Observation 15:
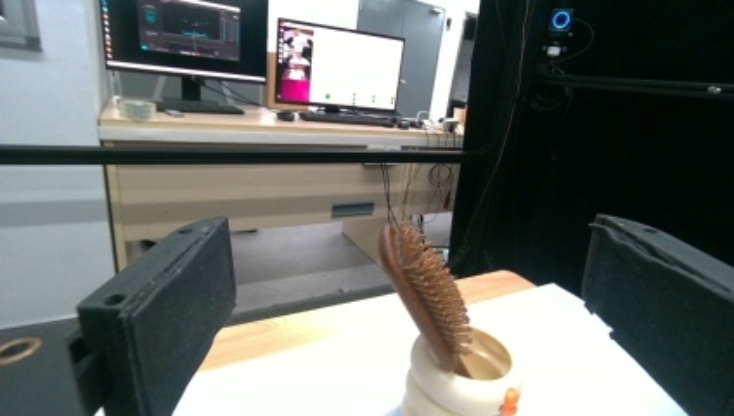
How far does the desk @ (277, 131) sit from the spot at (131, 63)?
0.66 meters
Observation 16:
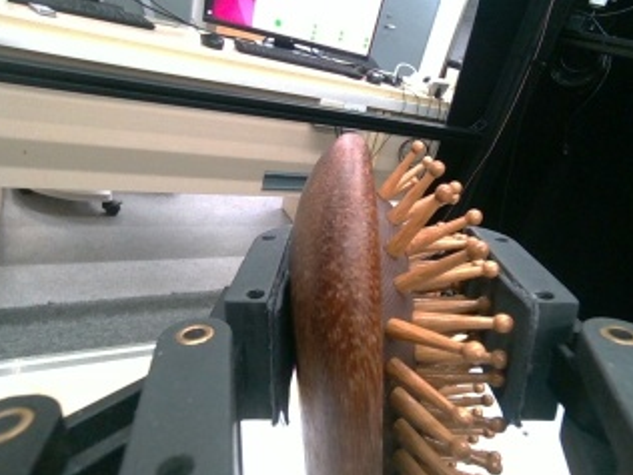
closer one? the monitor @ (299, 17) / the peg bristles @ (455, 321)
The peg bristles
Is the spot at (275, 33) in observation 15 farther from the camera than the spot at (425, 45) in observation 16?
No
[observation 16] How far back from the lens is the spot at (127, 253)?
1.58 meters
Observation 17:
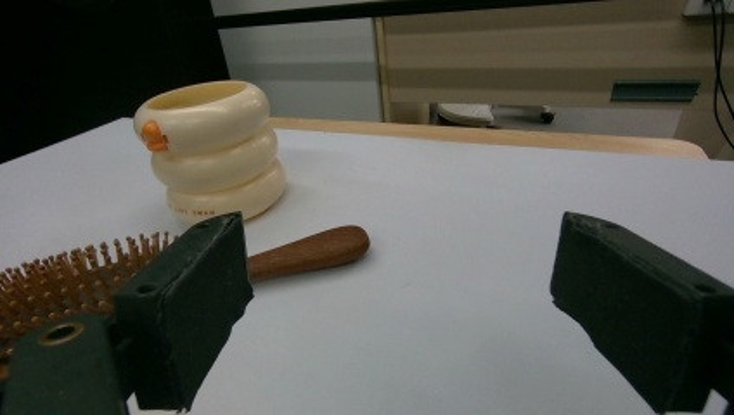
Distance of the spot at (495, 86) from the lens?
1.36 meters
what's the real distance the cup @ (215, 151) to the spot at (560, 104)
1.33 meters
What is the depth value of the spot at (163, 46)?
1.19 meters
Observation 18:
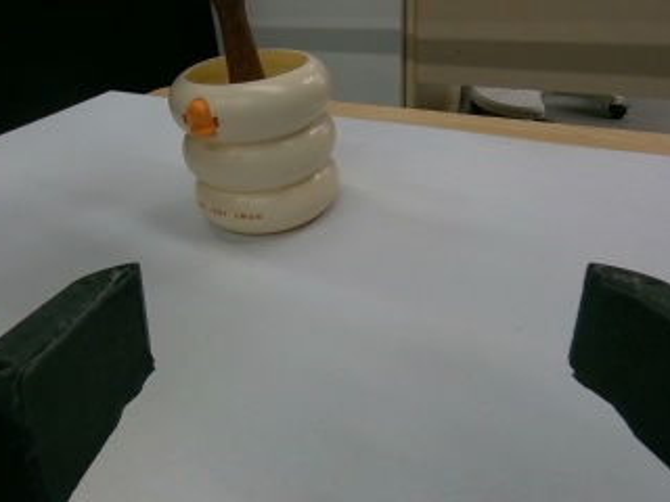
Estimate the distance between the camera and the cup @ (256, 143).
0.27 meters
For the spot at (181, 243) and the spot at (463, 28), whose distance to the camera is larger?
The spot at (463, 28)
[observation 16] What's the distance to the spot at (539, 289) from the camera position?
0.08 meters
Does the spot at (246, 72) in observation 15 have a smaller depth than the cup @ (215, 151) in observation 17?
No
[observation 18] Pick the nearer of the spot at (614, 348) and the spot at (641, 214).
The spot at (614, 348)
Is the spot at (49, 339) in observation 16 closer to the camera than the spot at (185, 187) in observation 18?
No
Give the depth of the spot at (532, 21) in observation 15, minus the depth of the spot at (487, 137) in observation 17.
0.88 meters
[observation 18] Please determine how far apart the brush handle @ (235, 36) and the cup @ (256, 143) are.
0.07 meters
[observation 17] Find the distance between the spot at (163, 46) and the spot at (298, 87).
0.59 meters
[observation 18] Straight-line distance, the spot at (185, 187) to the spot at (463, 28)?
1.25 meters
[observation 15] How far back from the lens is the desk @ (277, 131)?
1.38 meters
